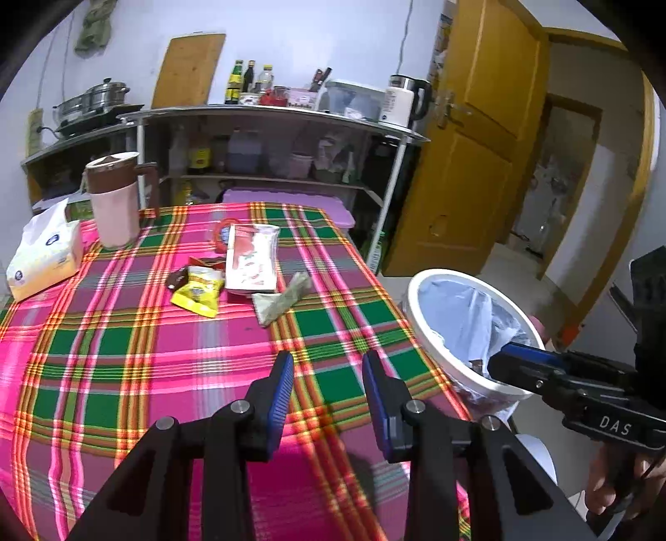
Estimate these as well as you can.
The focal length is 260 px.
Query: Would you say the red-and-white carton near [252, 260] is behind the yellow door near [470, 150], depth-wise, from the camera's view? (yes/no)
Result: no
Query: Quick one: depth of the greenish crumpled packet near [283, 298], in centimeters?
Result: 24.8 centimeters
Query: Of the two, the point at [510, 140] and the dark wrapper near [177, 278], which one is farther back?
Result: the point at [510, 140]
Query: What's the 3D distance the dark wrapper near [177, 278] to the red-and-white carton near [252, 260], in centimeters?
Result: 9.3 centimeters
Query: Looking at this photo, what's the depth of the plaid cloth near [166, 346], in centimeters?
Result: 19.5 centimeters
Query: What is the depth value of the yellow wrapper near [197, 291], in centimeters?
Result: 23.6 centimeters
